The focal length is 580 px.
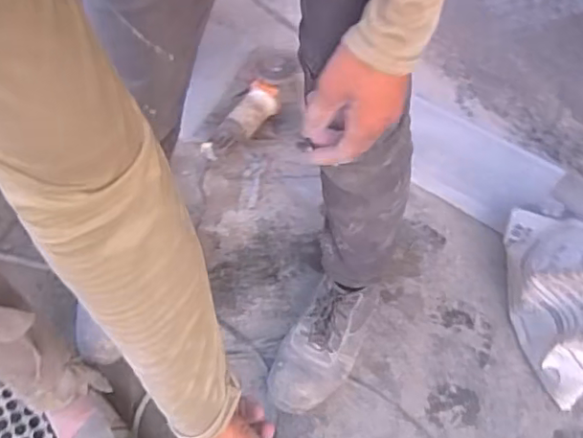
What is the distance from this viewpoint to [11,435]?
0.877m

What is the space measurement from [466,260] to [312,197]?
319 mm

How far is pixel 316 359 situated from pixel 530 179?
590 mm

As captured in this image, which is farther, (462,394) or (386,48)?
(462,394)

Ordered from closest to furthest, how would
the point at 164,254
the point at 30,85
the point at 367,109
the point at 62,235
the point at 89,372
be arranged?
1. the point at 30,85
2. the point at 62,235
3. the point at 164,254
4. the point at 367,109
5. the point at 89,372

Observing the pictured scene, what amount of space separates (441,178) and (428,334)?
0.351m

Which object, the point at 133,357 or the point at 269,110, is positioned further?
the point at 269,110

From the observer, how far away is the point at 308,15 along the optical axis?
58.0 cm

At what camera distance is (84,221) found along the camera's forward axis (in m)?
0.332

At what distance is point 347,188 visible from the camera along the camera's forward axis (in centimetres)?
67.9

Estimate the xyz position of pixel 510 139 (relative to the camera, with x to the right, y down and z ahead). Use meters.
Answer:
(0.450, -0.161, 1.210)

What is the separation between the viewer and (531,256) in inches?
37.26

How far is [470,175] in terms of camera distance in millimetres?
1200

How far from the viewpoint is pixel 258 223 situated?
3.793ft

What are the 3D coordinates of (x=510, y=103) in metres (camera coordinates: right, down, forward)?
(0.433, -0.225, 1.168)

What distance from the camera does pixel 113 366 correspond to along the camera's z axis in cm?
94.9

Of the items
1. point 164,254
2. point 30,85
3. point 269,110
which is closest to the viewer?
point 30,85

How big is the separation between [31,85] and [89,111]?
0.114ft

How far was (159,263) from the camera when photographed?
38.7 cm

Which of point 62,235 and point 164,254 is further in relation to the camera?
point 164,254

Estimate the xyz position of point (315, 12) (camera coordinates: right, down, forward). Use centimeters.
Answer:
(2.2, -19.7, 56.6)

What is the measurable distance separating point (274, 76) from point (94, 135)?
1.029 m

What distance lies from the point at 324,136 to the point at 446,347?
56.2 cm
